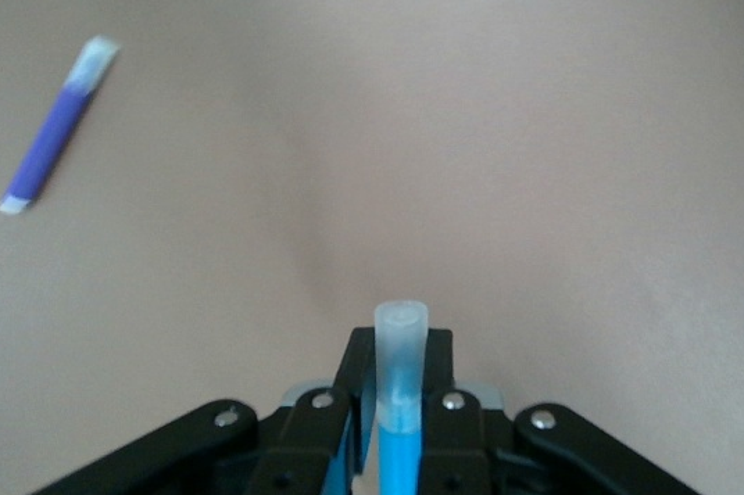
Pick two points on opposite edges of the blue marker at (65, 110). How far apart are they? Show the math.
Physical size ≈ 14.4 cm
Edges: (9, 214), (106, 38)
Apparent size = √((106 - 9)² + (214 - 38)²) = 201 px
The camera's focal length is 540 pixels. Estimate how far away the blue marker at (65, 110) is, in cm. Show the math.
Distance from the camera = focal length · physical size / apparent size = 540 · 14.4 / 201 = 38.7 cm
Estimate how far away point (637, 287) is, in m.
0.336
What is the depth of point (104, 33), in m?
0.361
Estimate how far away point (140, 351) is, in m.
0.371
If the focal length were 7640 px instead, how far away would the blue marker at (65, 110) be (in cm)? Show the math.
Distance from the camera = focal length · physical size / apparent size = 7640 · 14.4 / 201 = 547.3 cm
